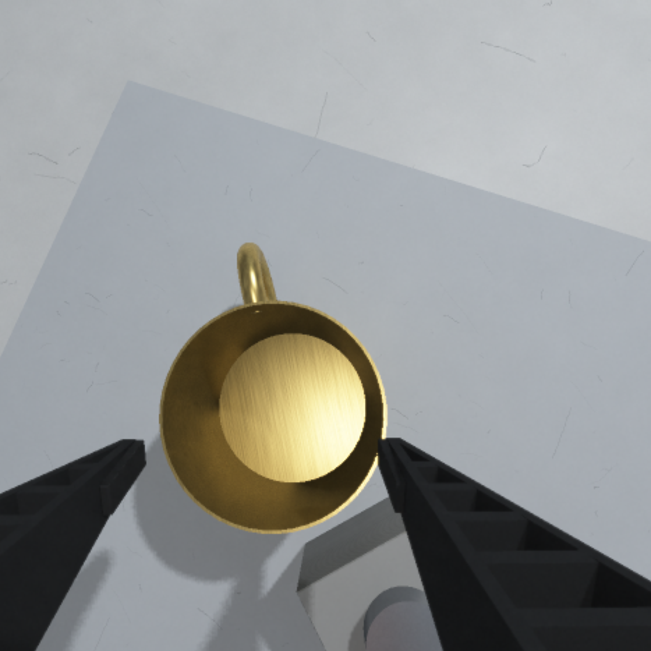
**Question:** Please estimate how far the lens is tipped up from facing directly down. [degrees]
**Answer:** 9°.

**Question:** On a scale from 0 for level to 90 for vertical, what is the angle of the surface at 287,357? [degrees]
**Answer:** 0°.

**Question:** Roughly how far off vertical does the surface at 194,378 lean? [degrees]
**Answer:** 0°.

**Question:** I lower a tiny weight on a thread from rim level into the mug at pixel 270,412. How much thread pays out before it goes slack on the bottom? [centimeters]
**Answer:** 7.6 cm.

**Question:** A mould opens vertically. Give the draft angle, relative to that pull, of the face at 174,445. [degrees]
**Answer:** 0°.

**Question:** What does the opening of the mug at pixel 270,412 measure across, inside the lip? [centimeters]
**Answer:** 8.0 cm.

